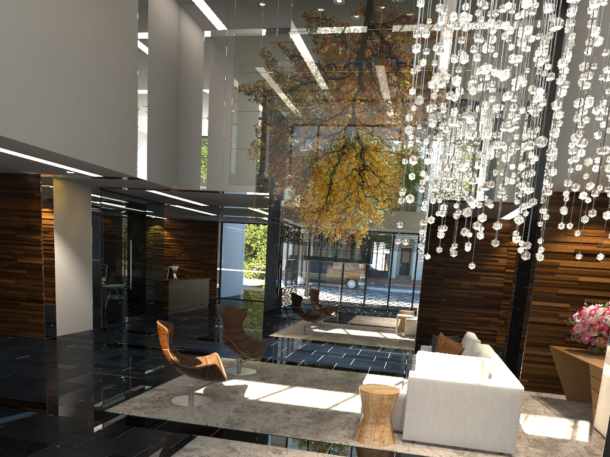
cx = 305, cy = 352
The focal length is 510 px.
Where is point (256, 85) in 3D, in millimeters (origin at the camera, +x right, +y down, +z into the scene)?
(-759, -4161, 8032)

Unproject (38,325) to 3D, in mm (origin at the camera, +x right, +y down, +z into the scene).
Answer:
(-4720, -461, 9096)

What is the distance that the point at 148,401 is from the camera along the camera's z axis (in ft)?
18.8

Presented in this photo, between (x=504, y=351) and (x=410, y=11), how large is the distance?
216 inches

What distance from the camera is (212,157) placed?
931 cm

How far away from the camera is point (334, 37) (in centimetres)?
766

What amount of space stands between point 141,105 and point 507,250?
7.82 metres

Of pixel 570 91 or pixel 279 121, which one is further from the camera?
pixel 279 121

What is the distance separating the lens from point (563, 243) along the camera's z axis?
703cm

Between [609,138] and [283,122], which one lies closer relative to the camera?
[609,138]

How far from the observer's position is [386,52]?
7.54m

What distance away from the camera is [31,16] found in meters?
5.82

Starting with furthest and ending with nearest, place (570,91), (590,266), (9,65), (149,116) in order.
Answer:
(149,116) → (590,266) → (570,91) → (9,65)

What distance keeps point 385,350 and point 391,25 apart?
198 inches

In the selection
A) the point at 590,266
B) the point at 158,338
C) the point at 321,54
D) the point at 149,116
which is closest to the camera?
the point at 590,266

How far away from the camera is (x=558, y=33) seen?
23.8 ft

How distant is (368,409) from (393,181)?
4.40 m

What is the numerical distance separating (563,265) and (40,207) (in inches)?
327

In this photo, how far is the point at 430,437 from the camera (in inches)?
192

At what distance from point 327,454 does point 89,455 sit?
2.00 metres

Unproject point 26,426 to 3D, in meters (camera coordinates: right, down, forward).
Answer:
(-2.59, 0.70, 4.78)

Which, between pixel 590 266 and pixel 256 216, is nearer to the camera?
pixel 590 266

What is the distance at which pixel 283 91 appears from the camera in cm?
795
